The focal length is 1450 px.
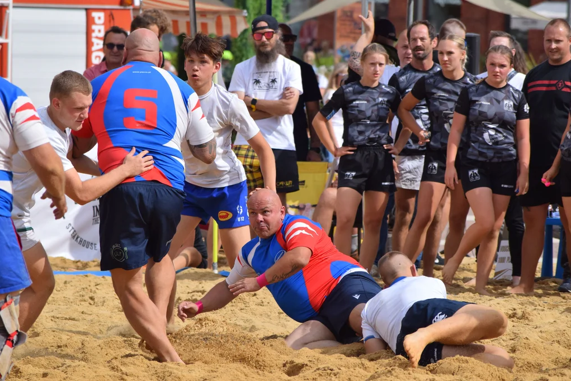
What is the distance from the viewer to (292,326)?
10.7 meters

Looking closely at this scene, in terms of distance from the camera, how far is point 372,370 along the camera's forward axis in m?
7.66

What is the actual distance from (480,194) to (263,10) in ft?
118

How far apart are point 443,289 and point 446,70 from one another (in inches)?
202

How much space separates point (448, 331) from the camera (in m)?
7.54

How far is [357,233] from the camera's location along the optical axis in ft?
54.9

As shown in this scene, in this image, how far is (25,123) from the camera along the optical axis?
6.17 meters

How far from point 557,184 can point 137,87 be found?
6.00 m

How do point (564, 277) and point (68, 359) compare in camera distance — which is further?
point (564, 277)

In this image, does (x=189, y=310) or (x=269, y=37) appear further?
(x=269, y=37)

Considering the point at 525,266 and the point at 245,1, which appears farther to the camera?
the point at 245,1

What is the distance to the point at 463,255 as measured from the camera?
12857 mm

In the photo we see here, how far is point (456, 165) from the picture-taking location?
13.5 m

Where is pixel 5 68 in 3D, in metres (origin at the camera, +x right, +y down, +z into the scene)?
(-3.93, -1.72, 20.30)

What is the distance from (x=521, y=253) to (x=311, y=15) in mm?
18321

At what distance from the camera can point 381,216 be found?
44.8 feet

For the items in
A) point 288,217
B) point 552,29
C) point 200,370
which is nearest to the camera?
point 200,370

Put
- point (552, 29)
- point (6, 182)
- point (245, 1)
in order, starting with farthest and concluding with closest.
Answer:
point (245, 1), point (552, 29), point (6, 182)

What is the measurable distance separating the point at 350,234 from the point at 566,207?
91.3 inches

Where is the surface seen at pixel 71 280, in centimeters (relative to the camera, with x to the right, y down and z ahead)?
(-204, 86, 1376)

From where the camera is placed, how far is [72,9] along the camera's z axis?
2127cm

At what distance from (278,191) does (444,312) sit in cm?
670

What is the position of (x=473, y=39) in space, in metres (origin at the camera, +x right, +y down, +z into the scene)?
(2.47, -1.97, 18.92)
